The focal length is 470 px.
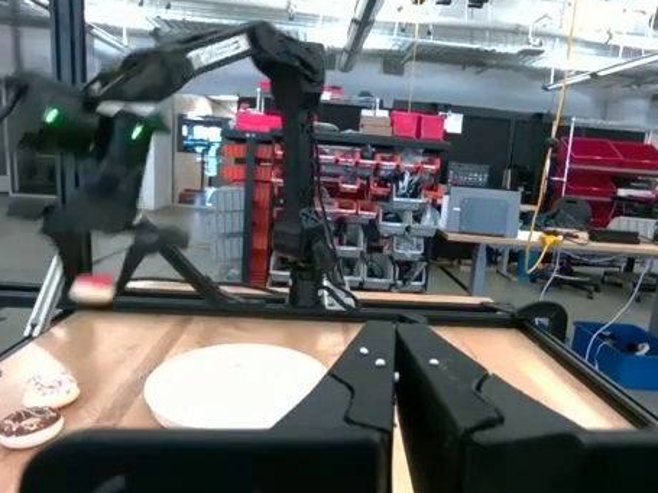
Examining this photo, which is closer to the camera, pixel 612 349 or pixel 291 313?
pixel 291 313

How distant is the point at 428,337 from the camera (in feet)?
0.300

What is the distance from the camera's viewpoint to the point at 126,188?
493 mm

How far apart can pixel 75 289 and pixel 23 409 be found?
139mm

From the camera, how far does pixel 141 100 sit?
501 millimetres

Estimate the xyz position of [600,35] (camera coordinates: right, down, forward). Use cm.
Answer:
(270.6, -210.3, 454.0)

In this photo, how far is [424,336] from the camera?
0.093 metres

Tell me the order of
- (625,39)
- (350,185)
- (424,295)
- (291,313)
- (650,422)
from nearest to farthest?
1. (650,422)
2. (291,313)
3. (424,295)
4. (350,185)
5. (625,39)

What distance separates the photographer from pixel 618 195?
10.789 ft

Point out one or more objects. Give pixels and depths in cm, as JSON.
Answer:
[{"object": "table", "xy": [99, 352], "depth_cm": 61.0}]

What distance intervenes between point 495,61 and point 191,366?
5.221 m

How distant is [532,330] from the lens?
30.21 inches

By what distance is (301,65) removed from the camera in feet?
2.199

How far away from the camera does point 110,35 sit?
15.401 feet

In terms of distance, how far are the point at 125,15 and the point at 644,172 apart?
15.906 feet

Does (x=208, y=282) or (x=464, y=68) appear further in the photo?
(x=464, y=68)

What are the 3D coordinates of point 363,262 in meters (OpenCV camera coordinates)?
(0.177, 0.080, 2.362)

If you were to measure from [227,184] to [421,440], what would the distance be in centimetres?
291.1
